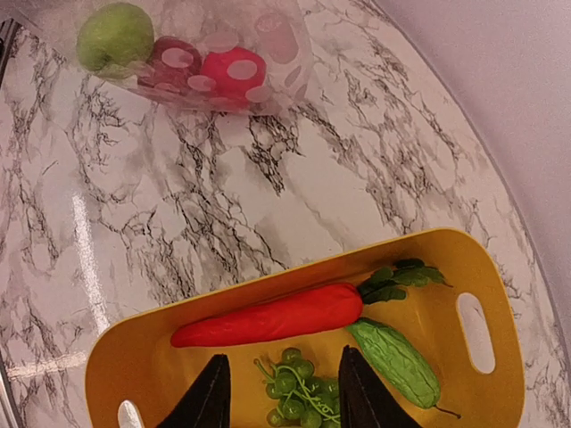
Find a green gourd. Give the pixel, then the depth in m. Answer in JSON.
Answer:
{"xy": [397, 361], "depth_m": 0.240}

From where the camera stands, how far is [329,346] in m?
0.276

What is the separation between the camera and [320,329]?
0.254 metres

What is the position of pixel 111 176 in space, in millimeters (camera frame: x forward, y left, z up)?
(317, 191, 40)

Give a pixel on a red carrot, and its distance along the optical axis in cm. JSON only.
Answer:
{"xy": [272, 316], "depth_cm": 25.0}

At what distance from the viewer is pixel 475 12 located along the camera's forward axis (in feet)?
1.048

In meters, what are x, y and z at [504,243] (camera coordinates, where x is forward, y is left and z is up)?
(0.335, -0.305, -0.043)

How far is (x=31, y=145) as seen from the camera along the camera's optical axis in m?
0.320

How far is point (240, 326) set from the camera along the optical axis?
249 millimetres

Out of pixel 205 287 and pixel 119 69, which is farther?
pixel 205 287

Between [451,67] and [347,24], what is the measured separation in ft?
0.618

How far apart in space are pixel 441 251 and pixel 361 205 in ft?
0.387

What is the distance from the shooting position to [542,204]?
32.6 cm

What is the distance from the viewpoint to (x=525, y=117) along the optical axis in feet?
1.040

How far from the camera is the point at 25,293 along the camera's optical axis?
26.1cm

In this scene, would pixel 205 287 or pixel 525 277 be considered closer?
pixel 205 287

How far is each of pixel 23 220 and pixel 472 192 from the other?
577 millimetres

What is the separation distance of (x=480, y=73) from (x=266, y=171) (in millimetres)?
361

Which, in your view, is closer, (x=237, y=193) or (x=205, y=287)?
(x=205, y=287)
